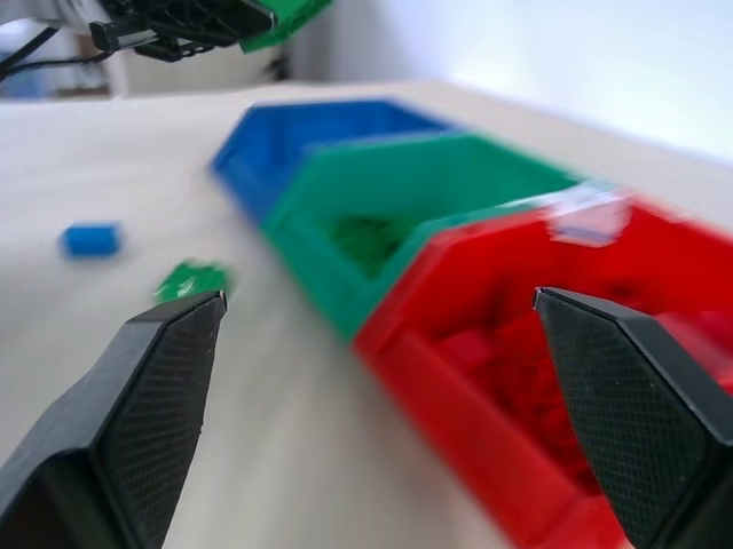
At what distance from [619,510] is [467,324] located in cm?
15.2

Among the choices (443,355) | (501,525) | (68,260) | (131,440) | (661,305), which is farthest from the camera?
(68,260)

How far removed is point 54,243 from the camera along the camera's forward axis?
1.034 feet

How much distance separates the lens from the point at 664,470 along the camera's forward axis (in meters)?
0.062

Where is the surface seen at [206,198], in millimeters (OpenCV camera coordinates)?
(-134, -65, 395)

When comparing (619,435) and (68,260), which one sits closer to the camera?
(619,435)

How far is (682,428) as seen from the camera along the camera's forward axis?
59mm

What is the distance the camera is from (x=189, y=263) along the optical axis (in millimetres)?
268

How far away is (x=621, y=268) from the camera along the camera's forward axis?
252 millimetres

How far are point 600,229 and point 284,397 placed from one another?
0.629 ft

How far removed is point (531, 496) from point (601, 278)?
16.1 cm

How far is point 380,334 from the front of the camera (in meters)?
0.196

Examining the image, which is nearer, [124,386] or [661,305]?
[124,386]

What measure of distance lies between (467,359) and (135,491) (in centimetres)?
14.7

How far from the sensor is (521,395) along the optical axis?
17.8 cm

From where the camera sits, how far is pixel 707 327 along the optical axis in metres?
0.194

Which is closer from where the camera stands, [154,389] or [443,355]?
[154,389]

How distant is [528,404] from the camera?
0.572 feet

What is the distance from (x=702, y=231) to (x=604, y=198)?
0.048 m

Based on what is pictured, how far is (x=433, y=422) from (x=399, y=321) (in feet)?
0.144

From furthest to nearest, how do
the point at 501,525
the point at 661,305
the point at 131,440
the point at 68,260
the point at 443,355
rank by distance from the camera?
the point at 68,260 → the point at 661,305 → the point at 443,355 → the point at 501,525 → the point at 131,440

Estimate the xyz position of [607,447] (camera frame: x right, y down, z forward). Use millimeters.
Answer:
(41, 29, 75)

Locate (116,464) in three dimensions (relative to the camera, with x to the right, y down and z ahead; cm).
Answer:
(-3.1, 2.5, 5.7)
